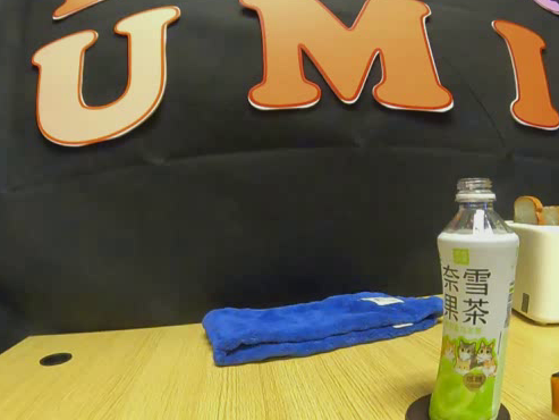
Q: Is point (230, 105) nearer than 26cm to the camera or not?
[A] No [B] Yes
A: A
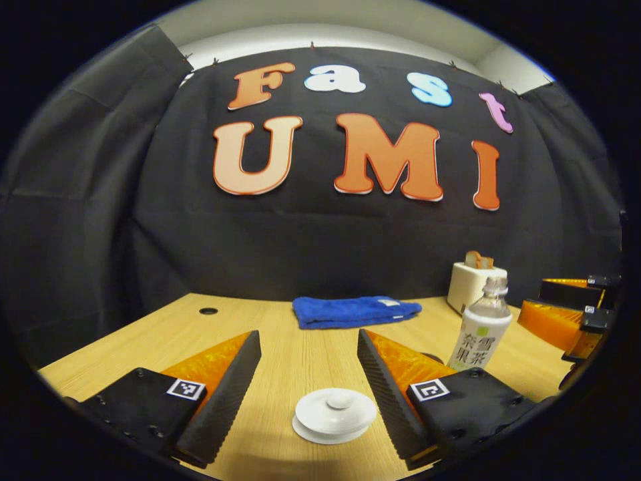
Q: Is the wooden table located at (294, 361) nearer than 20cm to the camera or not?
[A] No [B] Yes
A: A
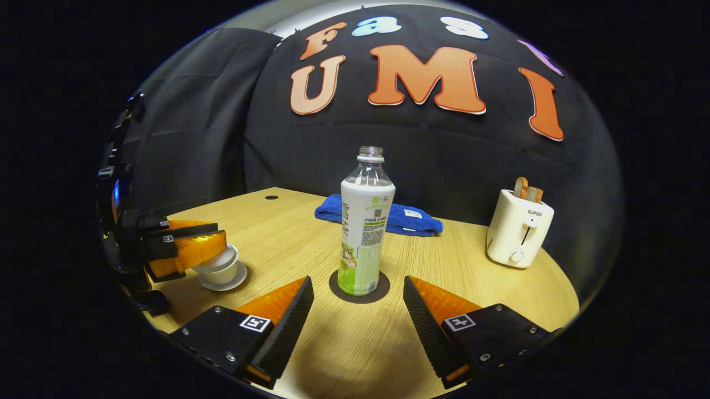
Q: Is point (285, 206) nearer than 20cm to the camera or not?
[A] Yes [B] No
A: B
